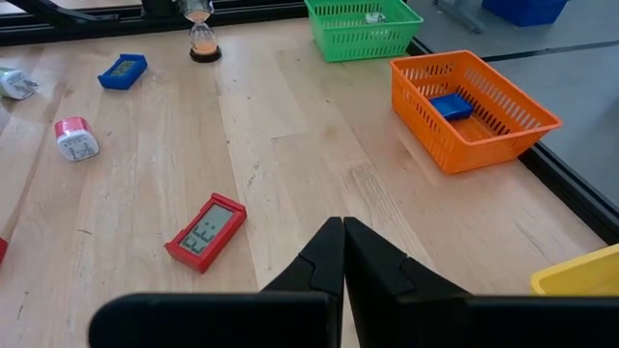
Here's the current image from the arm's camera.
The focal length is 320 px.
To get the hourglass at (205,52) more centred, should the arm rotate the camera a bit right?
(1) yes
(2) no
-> 2
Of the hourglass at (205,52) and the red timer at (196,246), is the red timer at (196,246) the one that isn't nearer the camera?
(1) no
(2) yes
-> 1
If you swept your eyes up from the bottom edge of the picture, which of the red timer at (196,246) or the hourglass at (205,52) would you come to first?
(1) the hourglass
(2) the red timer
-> 2
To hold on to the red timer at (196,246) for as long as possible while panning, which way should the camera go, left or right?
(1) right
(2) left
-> 2
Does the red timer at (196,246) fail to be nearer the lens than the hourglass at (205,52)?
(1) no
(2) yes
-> 1
